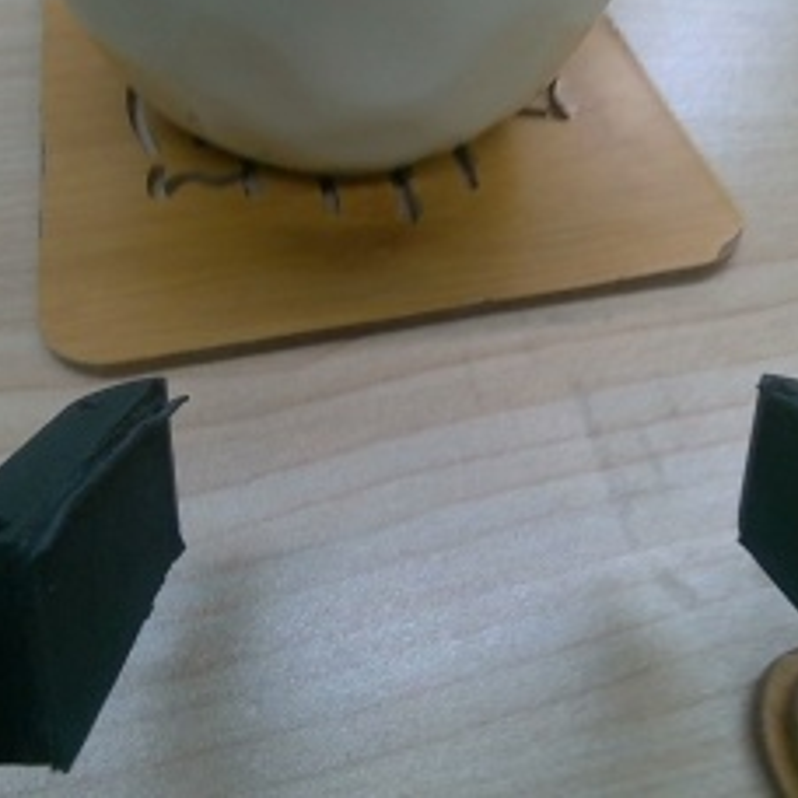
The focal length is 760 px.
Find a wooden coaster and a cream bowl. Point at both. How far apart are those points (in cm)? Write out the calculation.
Wooden coaster: pixel (215, 257), depth ~ 15.0 cm
Cream bowl: pixel (337, 64), depth ~ 11.5 cm
Gap across the image ~ 3.5 cm
Depth gap = 15.0 - 11.5 = 3.5 cm
Straight-line distance = sqrt(gap across the image**2 + depth gap**2) = sqrt(3.5**2 + 3.5**2) = 4.9 cm
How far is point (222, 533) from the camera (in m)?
0.124
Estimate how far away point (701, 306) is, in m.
0.152
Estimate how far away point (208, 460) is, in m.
0.130
